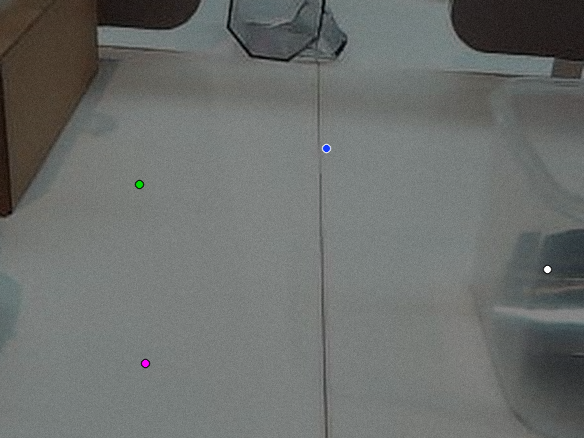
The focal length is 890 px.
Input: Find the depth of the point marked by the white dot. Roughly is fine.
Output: Around 33 cm.
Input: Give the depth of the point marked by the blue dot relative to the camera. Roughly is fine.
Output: Around 58 cm.
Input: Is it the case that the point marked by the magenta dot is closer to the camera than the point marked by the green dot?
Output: Yes.
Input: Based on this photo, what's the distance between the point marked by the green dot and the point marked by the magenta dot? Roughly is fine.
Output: Around 16 cm.
